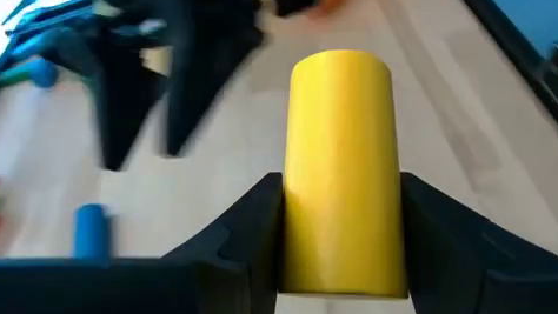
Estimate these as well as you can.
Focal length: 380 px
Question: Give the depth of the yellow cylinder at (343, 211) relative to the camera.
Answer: It's about 8.4 cm away.

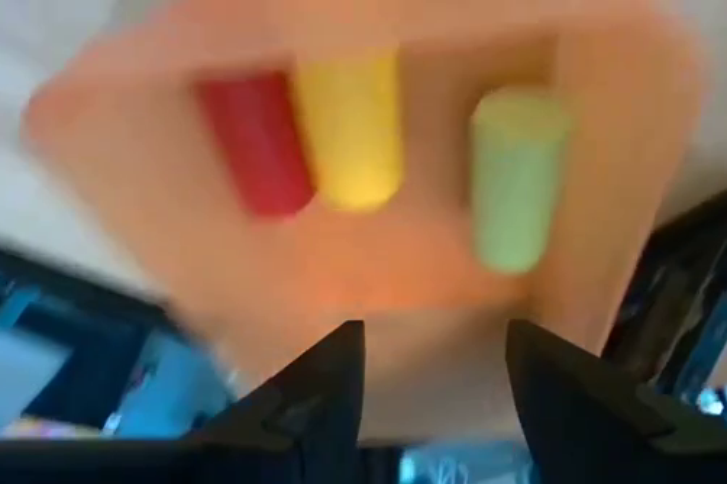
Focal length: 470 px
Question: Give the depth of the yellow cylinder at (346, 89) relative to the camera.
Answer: It's about 11.9 cm away.

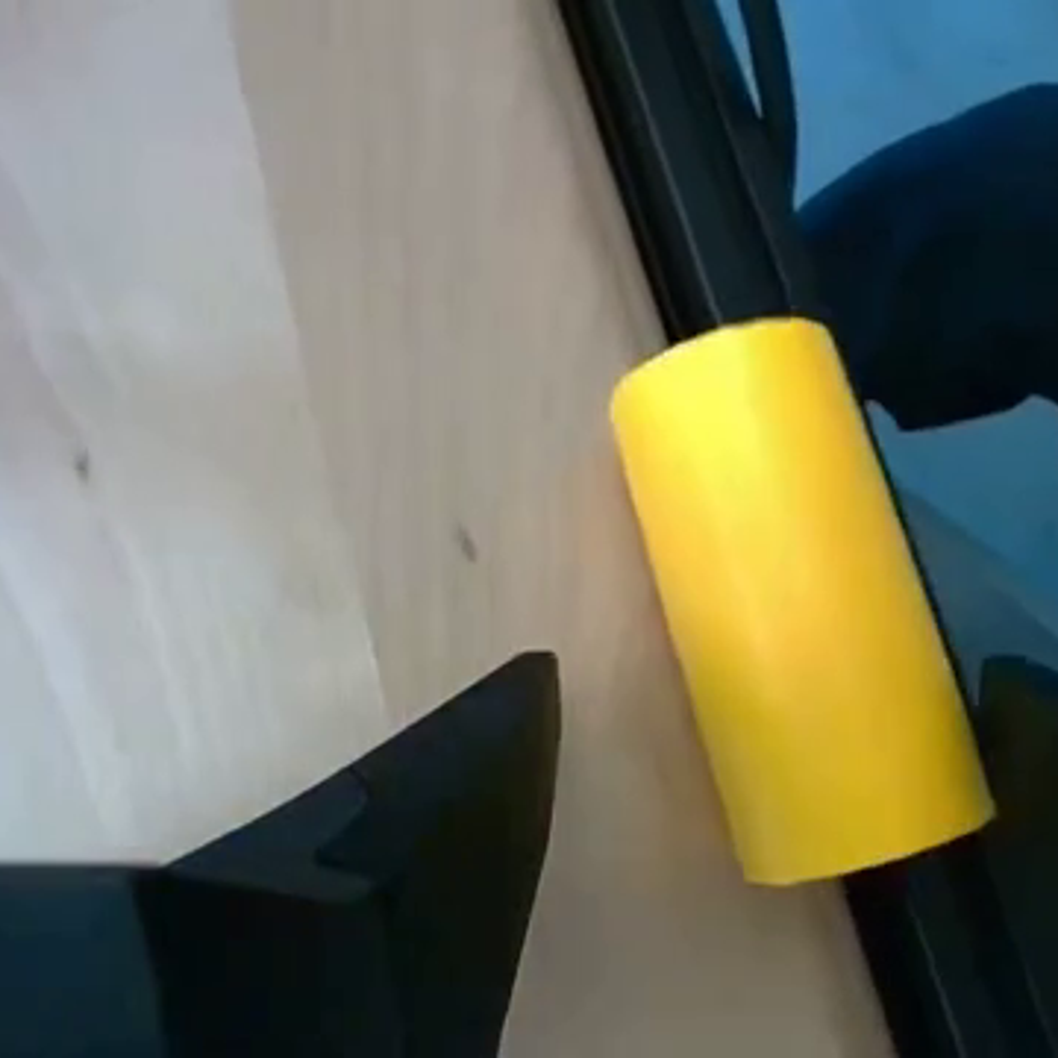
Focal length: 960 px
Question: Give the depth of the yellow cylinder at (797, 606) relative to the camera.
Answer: It's about 10.4 cm away.

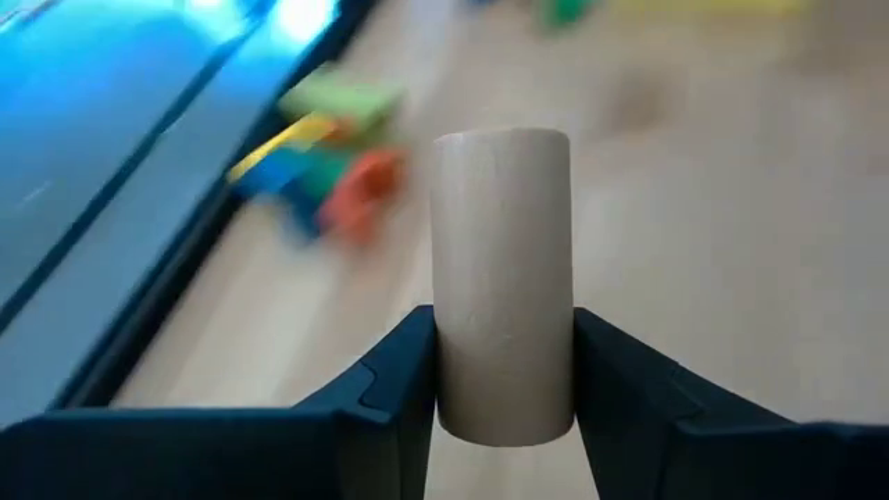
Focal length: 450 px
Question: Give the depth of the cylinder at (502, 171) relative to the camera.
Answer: It's about 8.3 cm away.

